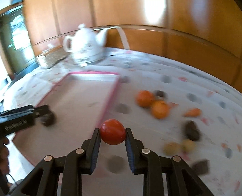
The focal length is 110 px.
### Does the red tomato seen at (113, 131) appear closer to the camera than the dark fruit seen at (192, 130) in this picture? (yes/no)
yes

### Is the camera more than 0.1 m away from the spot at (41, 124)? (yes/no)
yes

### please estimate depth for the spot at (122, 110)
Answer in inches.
about 9.1 in

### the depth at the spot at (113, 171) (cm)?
about 13.5 cm

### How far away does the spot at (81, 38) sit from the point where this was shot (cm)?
about 36.9 cm

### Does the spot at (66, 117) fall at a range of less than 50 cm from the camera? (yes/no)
yes

